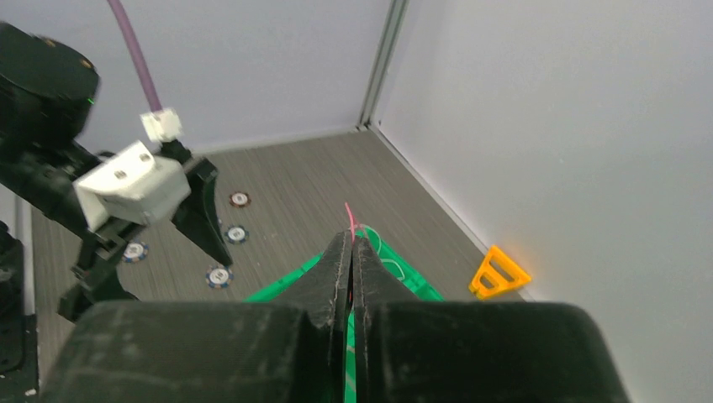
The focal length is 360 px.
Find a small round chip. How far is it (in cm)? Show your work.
Position in the image: (219, 274)
Endpoints: (205, 277), (233, 277)
Span in the image = 233 - 205 = 28 px
Real span ≈ 4.1 cm
Distance = focal length × real span / span in the image = 360 × 4.1 / 28 = 52.7 cm
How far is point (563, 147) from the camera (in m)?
0.592
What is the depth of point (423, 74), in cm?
81.3
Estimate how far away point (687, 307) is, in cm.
49.9
